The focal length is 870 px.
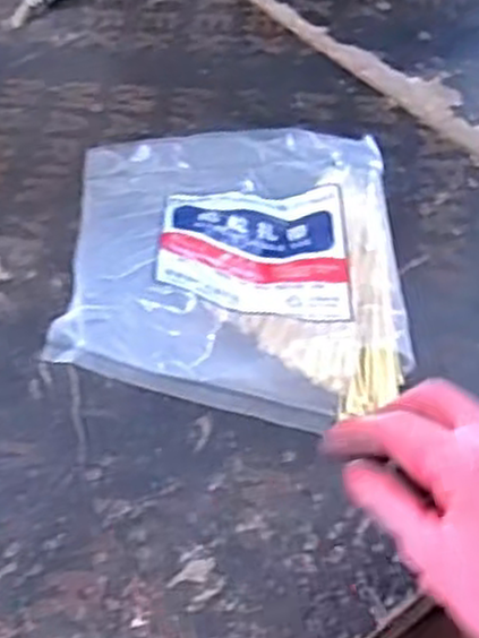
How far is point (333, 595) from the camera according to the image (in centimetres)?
42.7

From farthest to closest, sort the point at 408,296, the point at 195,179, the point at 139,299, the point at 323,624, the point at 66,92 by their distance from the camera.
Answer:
the point at 66,92
the point at 195,179
the point at 408,296
the point at 139,299
the point at 323,624

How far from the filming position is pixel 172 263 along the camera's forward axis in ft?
1.644

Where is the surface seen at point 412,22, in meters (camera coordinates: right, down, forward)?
(0.144, -0.248, 0.729)

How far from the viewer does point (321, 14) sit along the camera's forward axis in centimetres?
73.4

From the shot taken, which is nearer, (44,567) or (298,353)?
(44,567)

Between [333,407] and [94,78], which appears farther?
[94,78]

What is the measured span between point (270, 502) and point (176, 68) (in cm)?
38.5

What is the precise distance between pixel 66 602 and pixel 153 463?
0.086 m

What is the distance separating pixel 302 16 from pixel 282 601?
498 mm

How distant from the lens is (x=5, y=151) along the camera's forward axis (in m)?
0.635

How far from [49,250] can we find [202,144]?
13.8 cm

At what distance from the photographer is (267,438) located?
48.4 centimetres

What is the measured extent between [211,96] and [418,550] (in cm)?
41.6

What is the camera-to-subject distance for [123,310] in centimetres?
45.9

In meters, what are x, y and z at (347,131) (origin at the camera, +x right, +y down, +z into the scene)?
(0.078, -0.137, 0.637)

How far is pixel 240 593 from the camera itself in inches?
16.81

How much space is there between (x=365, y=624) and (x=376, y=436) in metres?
0.104

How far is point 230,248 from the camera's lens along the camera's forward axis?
528mm

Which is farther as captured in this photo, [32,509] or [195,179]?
[195,179]

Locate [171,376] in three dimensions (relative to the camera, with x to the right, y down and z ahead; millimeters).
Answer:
(-35, 29, 443)

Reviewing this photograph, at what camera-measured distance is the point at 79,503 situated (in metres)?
0.456

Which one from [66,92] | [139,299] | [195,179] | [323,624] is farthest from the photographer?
[66,92]
